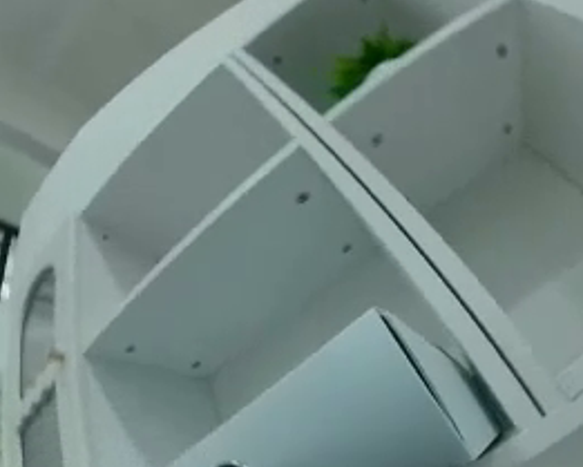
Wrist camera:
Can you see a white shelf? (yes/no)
Yes.
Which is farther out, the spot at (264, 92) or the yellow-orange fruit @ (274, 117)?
Not in frame.
